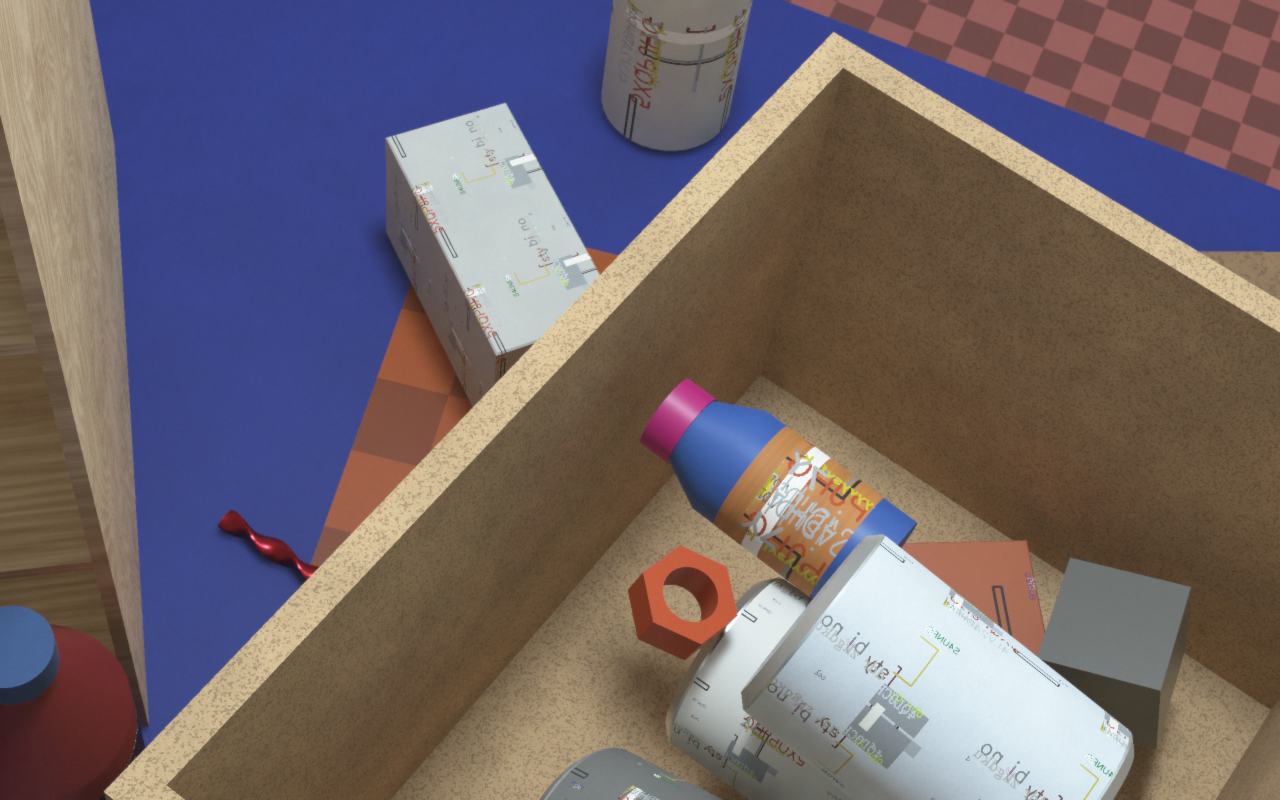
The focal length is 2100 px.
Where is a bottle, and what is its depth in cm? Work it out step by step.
Pixel: (769, 486)
Edges: (733, 539), (807, 441)
Size in the image = √((807 − 733)² + (539 − 441)²) = 123 px
True size ≈ 4.5 cm
Distance from the camera = focal length × true size / size in the image = 2100 × 4.5 / 123 = 76.8 cm
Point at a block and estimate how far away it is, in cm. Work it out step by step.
Pixel: (1119, 642)
Edges: (1046, 631), (1178, 669)
Size in the image = √((1178 − 1046)² + (669 − 631)²) = 137 px
True size ≈ 5.5 cm
Distance from the camera = focal length × true size / size in the image = 2100 × 5.5 / 137 = 84.3 cm
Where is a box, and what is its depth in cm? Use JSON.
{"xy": [482, 240], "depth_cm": 93.0}
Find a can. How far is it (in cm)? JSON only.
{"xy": [928, 696], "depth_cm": 65.2}
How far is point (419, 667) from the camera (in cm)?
78.5
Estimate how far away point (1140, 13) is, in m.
2.067
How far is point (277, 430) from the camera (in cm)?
95.2
